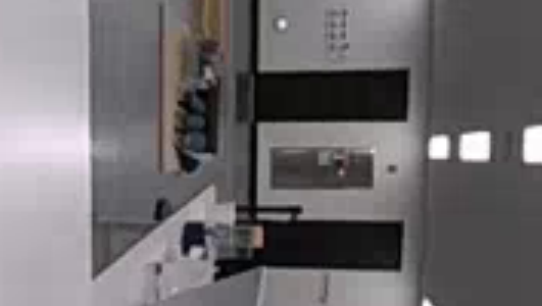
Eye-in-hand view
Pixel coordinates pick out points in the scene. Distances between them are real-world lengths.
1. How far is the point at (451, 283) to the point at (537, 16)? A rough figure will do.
3.3 m
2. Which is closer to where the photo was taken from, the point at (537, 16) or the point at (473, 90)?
The point at (537, 16)
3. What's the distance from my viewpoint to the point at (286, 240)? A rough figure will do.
10.1 m
